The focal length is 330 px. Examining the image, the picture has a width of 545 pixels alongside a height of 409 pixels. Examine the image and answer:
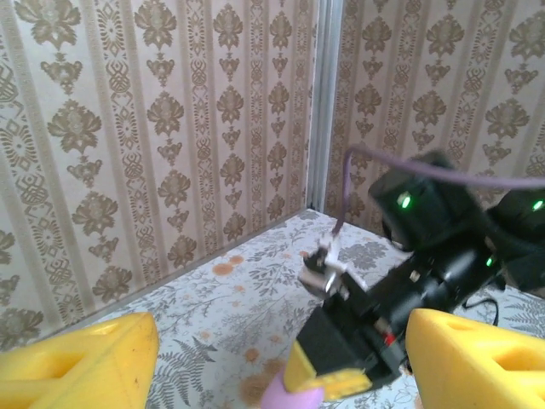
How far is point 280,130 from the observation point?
2.574 ft

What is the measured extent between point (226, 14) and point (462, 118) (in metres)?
0.49

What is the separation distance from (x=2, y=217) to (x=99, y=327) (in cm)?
47.1

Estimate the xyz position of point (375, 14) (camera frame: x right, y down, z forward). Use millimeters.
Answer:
(213, -408, 703)

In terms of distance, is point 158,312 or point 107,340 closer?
point 107,340

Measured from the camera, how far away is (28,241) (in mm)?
459

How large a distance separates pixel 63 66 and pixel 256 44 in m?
0.35

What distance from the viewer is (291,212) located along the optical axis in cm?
92.4

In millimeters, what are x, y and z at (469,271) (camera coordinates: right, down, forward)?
(158, 54, 267)

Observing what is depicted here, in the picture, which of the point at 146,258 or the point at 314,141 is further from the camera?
the point at 314,141

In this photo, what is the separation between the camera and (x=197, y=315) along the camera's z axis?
1.776 feet

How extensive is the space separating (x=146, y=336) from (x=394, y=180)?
238 millimetres

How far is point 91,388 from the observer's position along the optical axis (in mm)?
61

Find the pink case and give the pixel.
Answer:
(290, 398)

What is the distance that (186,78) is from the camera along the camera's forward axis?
562 mm

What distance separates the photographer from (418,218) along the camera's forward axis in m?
0.26

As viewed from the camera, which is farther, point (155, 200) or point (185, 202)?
point (185, 202)

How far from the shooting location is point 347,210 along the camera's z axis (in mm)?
908
